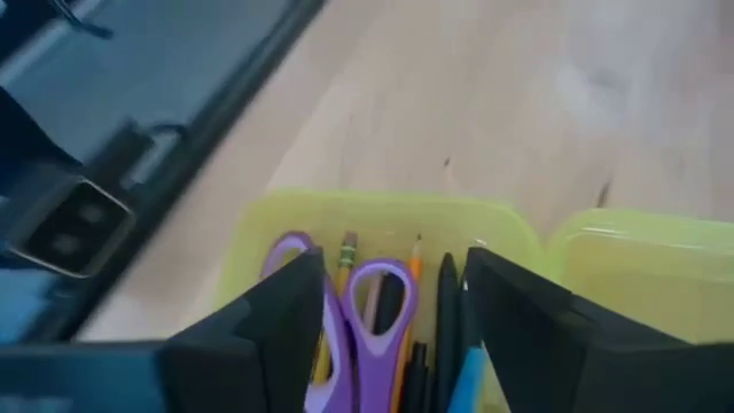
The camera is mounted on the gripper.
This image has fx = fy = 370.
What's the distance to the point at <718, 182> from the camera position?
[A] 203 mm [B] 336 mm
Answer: A
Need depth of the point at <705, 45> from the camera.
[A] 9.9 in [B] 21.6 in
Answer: A
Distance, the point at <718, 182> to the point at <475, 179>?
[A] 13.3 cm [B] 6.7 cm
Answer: A
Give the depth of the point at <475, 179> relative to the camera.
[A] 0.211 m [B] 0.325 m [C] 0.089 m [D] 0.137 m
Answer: A
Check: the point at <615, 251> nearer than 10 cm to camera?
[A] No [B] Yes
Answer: A
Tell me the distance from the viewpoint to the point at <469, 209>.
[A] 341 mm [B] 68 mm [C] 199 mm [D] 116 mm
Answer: C
